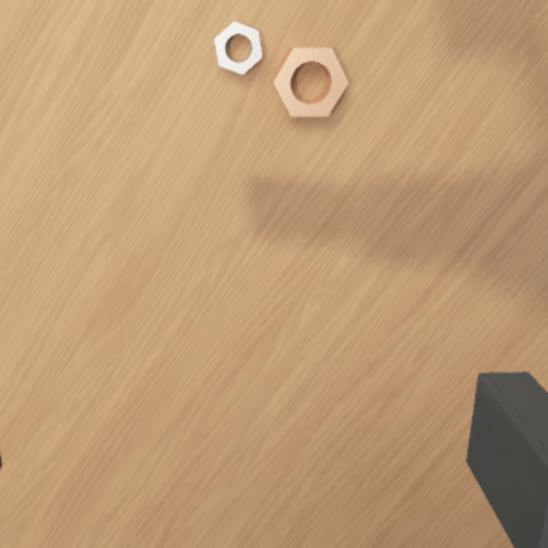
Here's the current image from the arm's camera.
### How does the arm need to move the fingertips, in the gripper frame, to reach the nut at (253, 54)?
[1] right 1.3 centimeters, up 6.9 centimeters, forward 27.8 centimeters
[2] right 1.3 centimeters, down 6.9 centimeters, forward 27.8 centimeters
1

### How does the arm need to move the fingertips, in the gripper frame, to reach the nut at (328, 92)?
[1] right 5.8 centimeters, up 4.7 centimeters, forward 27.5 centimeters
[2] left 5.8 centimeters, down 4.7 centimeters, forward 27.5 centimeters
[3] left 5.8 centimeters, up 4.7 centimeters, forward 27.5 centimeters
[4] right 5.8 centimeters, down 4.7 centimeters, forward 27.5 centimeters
1

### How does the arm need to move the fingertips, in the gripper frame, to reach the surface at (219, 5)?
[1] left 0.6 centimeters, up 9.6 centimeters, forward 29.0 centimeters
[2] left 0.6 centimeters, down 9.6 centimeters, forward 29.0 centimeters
1

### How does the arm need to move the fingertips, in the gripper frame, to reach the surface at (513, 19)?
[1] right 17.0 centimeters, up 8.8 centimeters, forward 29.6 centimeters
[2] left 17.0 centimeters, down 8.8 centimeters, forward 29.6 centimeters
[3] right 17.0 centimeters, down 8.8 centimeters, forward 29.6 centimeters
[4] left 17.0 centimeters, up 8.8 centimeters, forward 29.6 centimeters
1

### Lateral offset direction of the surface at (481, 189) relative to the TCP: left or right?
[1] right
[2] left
1

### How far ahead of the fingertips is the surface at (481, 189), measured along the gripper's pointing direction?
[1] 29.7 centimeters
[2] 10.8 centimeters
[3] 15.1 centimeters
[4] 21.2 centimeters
1

